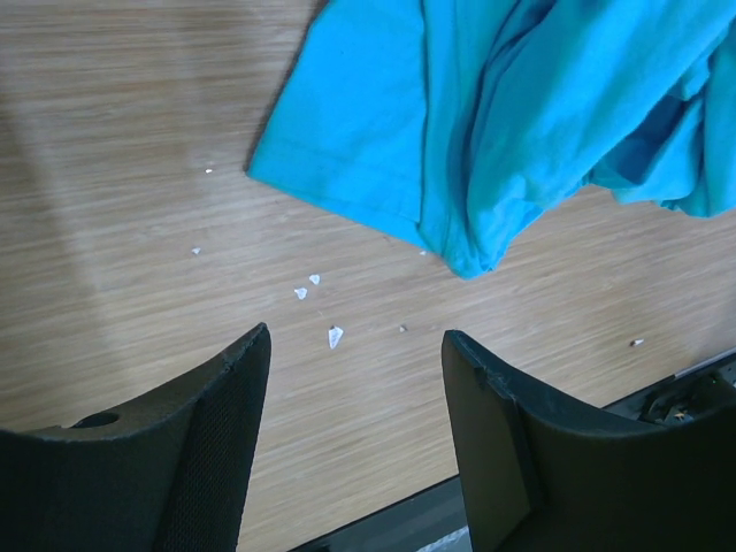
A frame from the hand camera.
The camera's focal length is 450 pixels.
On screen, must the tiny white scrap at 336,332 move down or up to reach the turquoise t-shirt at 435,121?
up

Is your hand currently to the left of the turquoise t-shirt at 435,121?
yes

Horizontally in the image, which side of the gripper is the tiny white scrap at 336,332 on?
left

